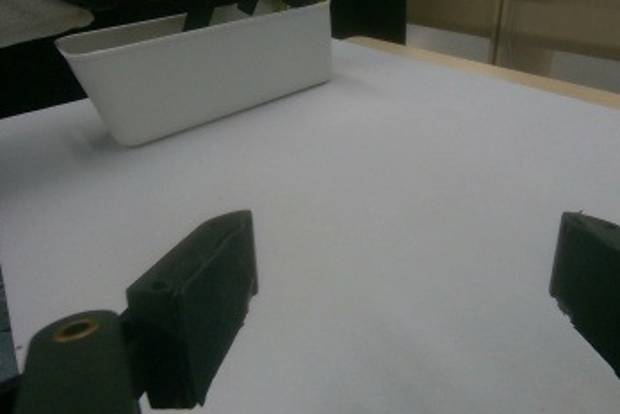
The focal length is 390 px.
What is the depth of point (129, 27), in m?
0.42
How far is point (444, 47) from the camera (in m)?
1.91
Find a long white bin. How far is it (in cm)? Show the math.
Location: (195, 66)
Opposite edges: (87, 94), (330, 37)
Apparent size = sqrt((330 - 87)**2 + (94 - 37)**2) = 250 px
Actual size ~ 26.1 cm
Depth = focal length * actual size / apparent size = 390 * 26.1 / 250 = 40.7 cm
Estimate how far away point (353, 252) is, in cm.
25.9
